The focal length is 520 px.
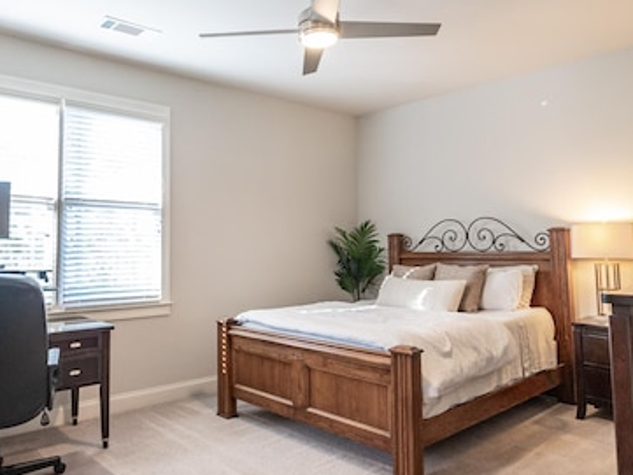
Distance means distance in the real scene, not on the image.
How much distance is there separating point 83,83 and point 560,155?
4.02 m

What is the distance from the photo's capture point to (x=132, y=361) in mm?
4125

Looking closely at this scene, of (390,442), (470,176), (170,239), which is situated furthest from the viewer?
(470,176)

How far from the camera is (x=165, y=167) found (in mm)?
4385

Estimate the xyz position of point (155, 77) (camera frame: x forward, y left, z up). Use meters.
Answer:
(4.34, 1.40, 1.39)

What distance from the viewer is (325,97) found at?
536 centimetres

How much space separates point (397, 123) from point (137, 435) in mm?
4067

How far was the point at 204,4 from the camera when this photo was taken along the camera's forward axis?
3.19 metres

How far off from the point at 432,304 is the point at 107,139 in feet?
9.64

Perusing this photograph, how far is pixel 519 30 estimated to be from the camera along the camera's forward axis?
386 cm

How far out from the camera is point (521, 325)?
405 cm

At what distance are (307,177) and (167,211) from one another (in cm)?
178

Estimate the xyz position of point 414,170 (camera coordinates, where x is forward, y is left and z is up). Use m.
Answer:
(5.67, -1.02, 0.72)

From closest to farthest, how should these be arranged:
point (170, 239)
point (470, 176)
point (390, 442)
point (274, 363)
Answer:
point (390, 442) < point (274, 363) < point (170, 239) < point (470, 176)

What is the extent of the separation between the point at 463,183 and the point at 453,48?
1527 millimetres

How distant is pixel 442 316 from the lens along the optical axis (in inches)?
152

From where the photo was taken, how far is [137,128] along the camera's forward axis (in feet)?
13.9

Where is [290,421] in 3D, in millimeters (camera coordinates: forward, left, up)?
(3895, 209, -1347)

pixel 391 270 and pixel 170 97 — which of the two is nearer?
pixel 170 97

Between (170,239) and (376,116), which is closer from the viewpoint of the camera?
(170,239)

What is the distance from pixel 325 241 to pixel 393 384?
9.90 feet

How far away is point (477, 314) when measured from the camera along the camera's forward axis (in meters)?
4.06
